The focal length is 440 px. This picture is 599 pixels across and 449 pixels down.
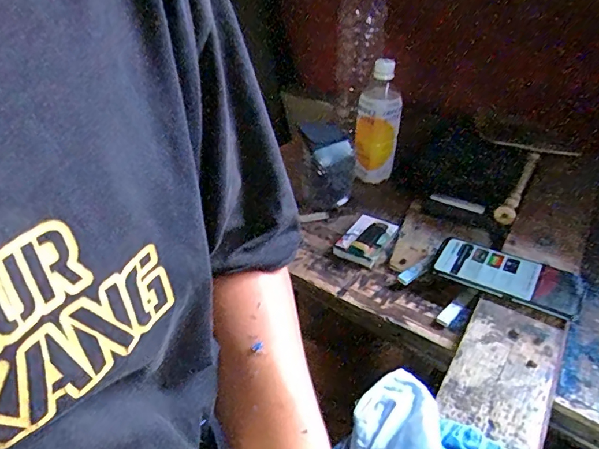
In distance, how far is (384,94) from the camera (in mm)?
723

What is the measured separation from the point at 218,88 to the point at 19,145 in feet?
0.355

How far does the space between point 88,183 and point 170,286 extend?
73mm

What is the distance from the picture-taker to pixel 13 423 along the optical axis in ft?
0.508

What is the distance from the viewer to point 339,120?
821 mm

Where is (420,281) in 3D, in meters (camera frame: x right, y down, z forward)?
(0.156, 0.073, 0.564)

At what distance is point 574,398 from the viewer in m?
0.444

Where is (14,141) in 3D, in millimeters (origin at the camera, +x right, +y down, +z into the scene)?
(-89, -26, 138)

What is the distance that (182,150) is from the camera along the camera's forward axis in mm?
210

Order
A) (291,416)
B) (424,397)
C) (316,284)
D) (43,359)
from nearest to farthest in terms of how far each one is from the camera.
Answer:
(43,359) < (291,416) < (424,397) < (316,284)

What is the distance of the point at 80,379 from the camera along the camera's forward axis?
0.175 meters

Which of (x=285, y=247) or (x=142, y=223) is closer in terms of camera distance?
(x=142, y=223)

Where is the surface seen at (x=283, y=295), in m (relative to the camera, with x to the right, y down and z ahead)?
(-0.011, 0.052, 0.322)

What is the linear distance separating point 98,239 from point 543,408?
1.397 feet

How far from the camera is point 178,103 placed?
201mm

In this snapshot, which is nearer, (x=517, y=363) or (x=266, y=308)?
(x=266, y=308)

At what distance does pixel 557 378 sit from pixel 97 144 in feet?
1.562

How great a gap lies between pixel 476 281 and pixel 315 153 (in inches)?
11.65

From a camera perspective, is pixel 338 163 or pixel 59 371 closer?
pixel 59 371

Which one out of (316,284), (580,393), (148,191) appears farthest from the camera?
(316,284)

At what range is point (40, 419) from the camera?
16.3 cm

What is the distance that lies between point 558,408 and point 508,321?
3.75 inches

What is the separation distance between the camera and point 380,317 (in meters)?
0.542
